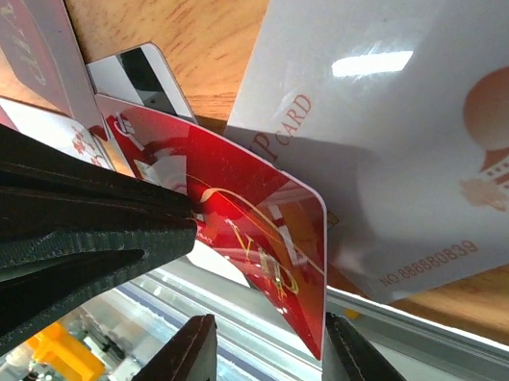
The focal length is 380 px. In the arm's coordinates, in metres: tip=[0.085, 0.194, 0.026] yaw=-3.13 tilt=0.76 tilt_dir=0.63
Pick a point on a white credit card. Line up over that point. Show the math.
White credit card: pixel (413, 92)
Going straight down, the gripper lands at: (292, 304)
Gap right in the picture ≈ 0.010 m
Gap up in the picture ≈ 0.065 m
Picture right, in the arm's axes = (cos(yaw), sin(yaw)) = (cos(-3.13), sin(-3.13)) = (-1.000, -0.012)
Picture up, in the arm's axes = (-sin(yaw), cos(yaw)) = (0.012, -1.000)
Move = gap right · picture right + gap up · picture up = 0.010 · (-1.000, -0.012) + 0.065 · (0.012, -1.000) = (-0.009, -0.065) m
Target = tip + move = (0.085, 0.194) + (-0.009, -0.065) = (0.076, 0.129) m
Distance to move = √((-0.009)² + (-0.065)²) = 0.066 m
Lined up already (within 0.02 m)? 0.066 ≥ 0.02, so no
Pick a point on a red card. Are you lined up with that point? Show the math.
Red card: pixel (263, 219)
Going straight down, the gripper lands at: (292, 304)
Gap right in the picture ≈ -0.014 m
Gap up in the picture ≈ 0.022 m
Picture right, in the arm's axes = (cos(yaw), sin(yaw)) = (cos(-3.13), sin(-3.13)) = (-1.000, -0.012)
Picture up, in the arm's axes = (-sin(yaw), cos(yaw)) = (0.012, -1.000)
Move = gap right · picture right + gap up · picture up = -0.014 · (-1.000, -0.012) + 0.022 · (0.012, -1.000) = (0.014, -0.022) m
Target = tip + move = (0.085, 0.194) + (0.014, -0.022) = (0.099, 0.172) m
Distance to move = √(0.014² + (-0.022)²) = 0.026 m
Lined up (within 0.02 m)? 0.026 ≥ 0.02, so no
